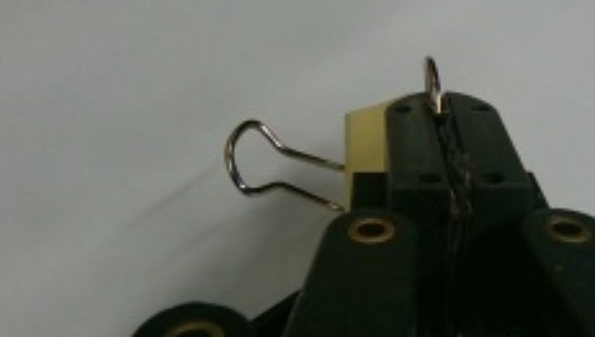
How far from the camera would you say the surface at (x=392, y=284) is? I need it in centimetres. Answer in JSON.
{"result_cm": 6.4}
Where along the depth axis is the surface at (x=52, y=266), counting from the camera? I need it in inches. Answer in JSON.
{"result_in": 5.6}
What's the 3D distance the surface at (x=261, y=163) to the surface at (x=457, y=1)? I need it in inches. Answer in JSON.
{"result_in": 4.1}
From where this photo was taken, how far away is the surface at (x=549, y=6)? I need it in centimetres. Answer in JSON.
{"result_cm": 21.0}
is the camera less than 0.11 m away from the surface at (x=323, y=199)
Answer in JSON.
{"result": false}
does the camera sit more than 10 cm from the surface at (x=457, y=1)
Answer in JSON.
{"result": true}
